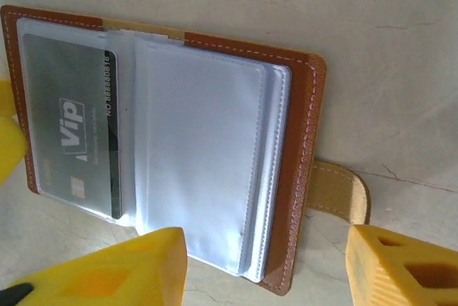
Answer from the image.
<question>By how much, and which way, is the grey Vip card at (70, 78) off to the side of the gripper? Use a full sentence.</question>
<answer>Lining my fingers up with the grey Vip card at (70, 78) takes a sideways move of 3.5 in left.</answer>
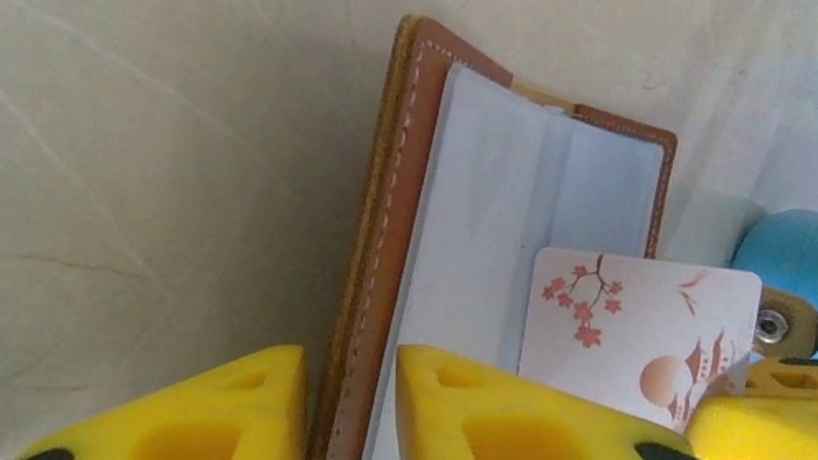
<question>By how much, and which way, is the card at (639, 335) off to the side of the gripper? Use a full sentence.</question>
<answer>Lining my fingers up with the card at (639, 335) takes a sideways move of 2.7 in right.</answer>
